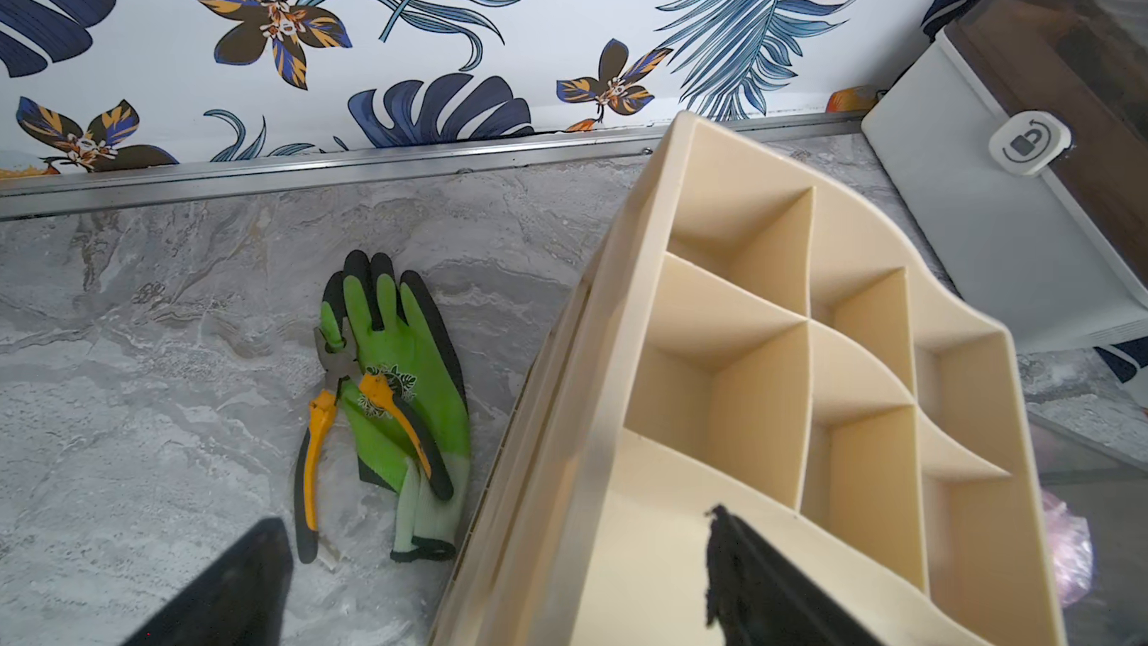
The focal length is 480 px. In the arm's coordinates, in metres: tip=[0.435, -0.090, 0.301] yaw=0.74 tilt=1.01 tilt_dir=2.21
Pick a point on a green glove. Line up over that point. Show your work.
Green glove: pixel (402, 338)
Spot straight below the gripper: (440, 569)
Error right in the image ≈ -0.041 m
Error up in the image ≈ 0.155 m
Image right, in the arm's axes = (cos(yaw), sin(yaw)) = (cos(0.74), sin(0.74)) = (0.738, 0.674)
Image up, in the arm's axes = (-sin(yaw), cos(yaw)) = (-0.674, 0.738)
Move = error right × image right + error up × image up = -0.041 × (0.738, 0.674) + 0.155 × (-0.674, 0.738) = (-0.135, 0.087) m
New position = tip + move = (0.435, -0.090) + (-0.135, 0.087) = (0.300, -0.003) m
Distance to move = √((-0.135)² + 0.087²) = 0.161 m
Lined up already (within 0.02 m)? 0.161 ≥ 0.02, so no
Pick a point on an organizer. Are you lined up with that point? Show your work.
Organizer: pixel (766, 371)
Spot straight below the gripper: (440, 569)
Error right in the image ≈ 0.087 m
Error up in the image ≈ 0.046 m
Image right, in the arm's axes = (cos(yaw), sin(yaw)) = (cos(0.74), sin(0.74)) = (0.738, 0.674)
Image up, in the arm's axes = (-sin(yaw), cos(yaw)) = (-0.674, 0.738)
Move = error right × image right + error up × image up = 0.087 × (0.738, 0.674) + 0.046 × (-0.674, 0.738) = (0.033, 0.093) m
New position = tip + move = (0.435, -0.090) + (0.033, 0.093) = (0.468, 0.003) m
Distance to move = √(0.033² + 0.093²) = 0.099 m
Lined up (within 0.02 m)? 0.099 ≥ 0.02, so no
